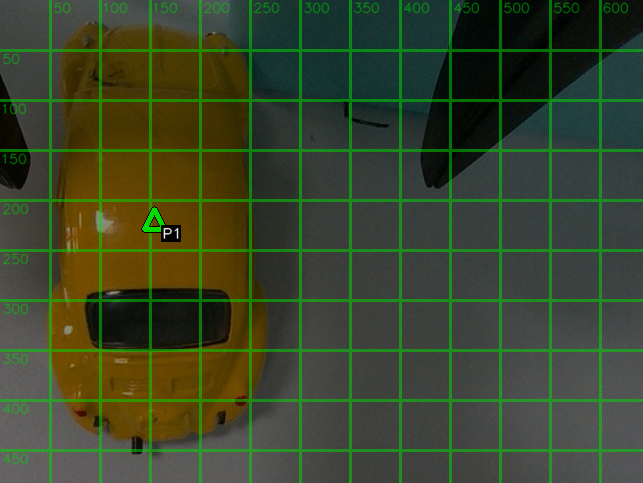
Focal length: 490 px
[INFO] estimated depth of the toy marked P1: 8.2 cm.
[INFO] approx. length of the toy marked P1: 8.3 cm.
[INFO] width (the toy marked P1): 3.4 cm.
